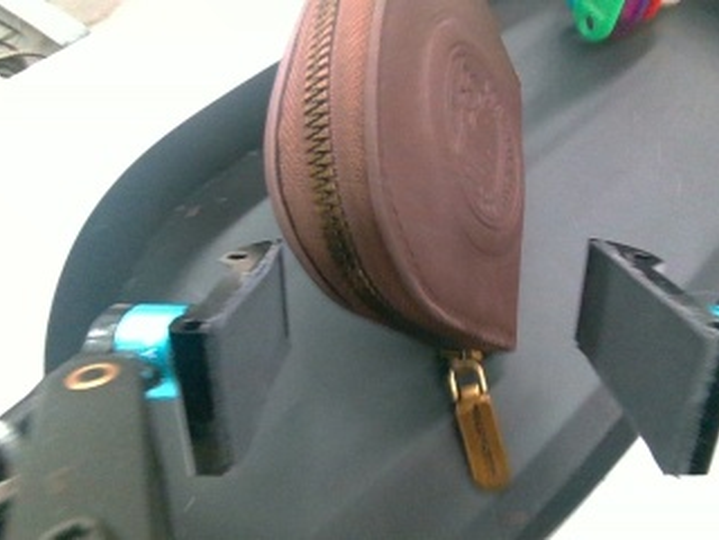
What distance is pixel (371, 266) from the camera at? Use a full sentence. The estimated depth of pixel (371, 266) from the camera is 10 centimeters.
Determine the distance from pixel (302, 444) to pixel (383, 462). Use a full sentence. A string stretched from pixel (302, 444) to pixel (383, 462) would measure 2 centimeters.
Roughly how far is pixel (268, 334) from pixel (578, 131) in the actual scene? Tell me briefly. Going straight from pixel (268, 334) to pixel (578, 131) covers 15 centimeters.
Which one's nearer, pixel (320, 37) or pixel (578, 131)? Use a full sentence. In the comparison between pixel (320, 37) and pixel (578, 131), the closer to the camera is pixel (320, 37).
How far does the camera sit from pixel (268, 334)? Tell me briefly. The camera is separated from pixel (268, 334) by 9 centimeters.
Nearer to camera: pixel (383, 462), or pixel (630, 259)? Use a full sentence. In the comparison between pixel (383, 462) and pixel (630, 259), the closer to the camera is pixel (630, 259).
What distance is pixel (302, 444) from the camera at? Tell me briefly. The depth at pixel (302, 444) is 14 centimeters.
